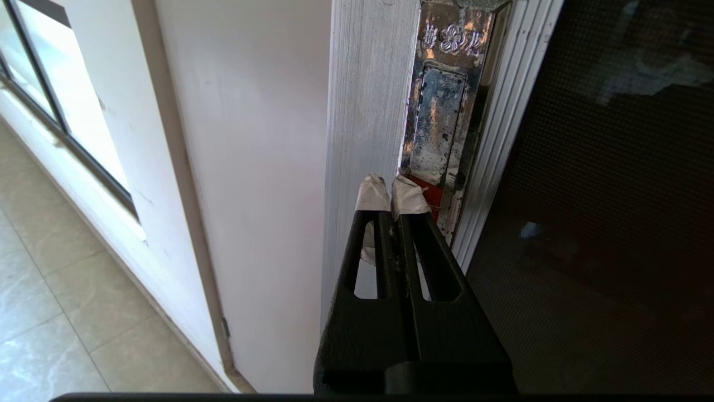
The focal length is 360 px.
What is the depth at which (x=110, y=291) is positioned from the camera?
1.76 metres

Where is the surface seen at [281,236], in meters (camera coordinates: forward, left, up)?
(0.625, 0.136, -0.059)

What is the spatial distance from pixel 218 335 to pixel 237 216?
624 mm

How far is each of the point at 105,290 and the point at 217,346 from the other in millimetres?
1006

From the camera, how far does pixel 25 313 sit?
5.494 feet

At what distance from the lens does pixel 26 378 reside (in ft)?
4.76

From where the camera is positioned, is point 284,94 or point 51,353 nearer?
point 284,94

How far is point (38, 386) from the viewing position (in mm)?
1424

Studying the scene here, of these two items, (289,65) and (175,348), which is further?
(175,348)

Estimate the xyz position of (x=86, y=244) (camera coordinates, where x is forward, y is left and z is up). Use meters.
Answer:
(1.991, 1.536, -0.237)

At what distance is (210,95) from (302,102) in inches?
9.06

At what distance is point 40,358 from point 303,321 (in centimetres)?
155.7

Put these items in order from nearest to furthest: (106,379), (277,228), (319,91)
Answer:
(319,91)
(277,228)
(106,379)

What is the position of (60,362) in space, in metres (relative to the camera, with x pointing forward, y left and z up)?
(1.494, 1.266, -0.674)

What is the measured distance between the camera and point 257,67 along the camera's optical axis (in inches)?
19.09

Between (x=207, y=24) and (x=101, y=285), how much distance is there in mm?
1806

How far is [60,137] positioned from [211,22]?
5.851ft

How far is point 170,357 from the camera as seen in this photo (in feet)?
4.95

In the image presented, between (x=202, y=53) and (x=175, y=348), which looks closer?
(x=202, y=53)

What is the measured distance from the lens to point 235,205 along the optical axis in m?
0.70

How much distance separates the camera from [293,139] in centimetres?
49.8

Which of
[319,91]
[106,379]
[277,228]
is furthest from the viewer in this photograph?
[106,379]

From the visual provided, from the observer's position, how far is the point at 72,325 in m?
1.62
